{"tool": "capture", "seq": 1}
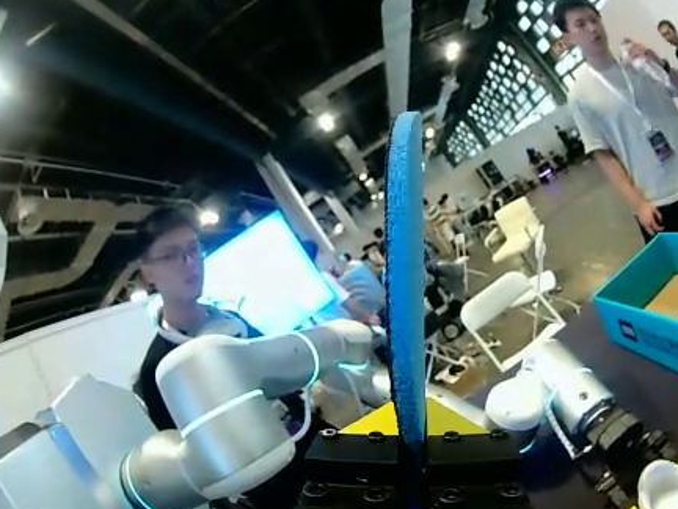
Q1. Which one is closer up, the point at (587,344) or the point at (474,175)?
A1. the point at (587,344)

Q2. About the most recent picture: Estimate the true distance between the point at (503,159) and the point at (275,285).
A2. 638 centimeters

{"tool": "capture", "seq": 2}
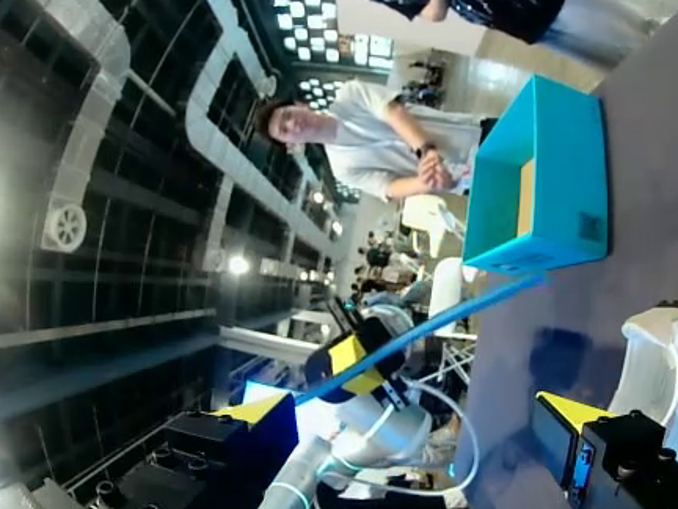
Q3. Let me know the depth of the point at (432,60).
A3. 601 centimeters

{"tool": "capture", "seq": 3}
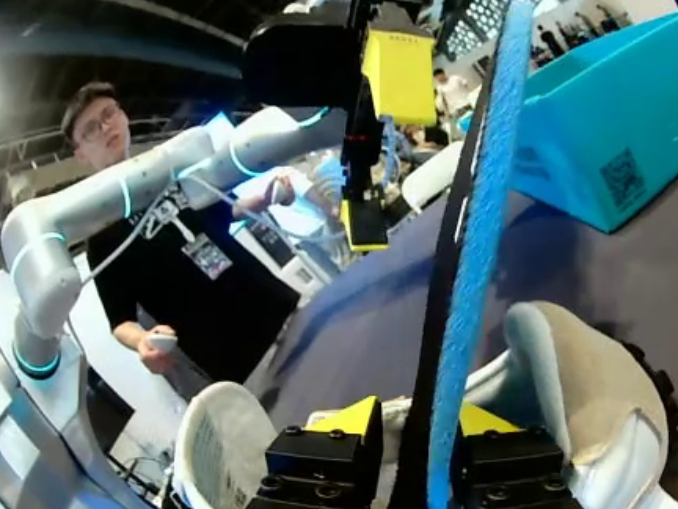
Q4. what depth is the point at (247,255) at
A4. 96 centimeters

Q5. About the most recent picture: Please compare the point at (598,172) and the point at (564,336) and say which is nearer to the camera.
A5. the point at (564,336)

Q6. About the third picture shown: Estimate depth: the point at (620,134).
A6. 19 centimeters

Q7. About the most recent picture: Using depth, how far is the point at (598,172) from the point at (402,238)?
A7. 55 centimeters

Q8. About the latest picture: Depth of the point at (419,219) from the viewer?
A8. 78 centimeters

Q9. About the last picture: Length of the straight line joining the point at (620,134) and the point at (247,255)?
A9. 92 centimeters

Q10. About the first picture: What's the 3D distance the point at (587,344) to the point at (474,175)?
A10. 657 centimeters

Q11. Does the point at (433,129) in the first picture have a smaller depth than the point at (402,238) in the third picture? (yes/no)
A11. no

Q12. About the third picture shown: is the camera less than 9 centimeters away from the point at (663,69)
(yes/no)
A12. no

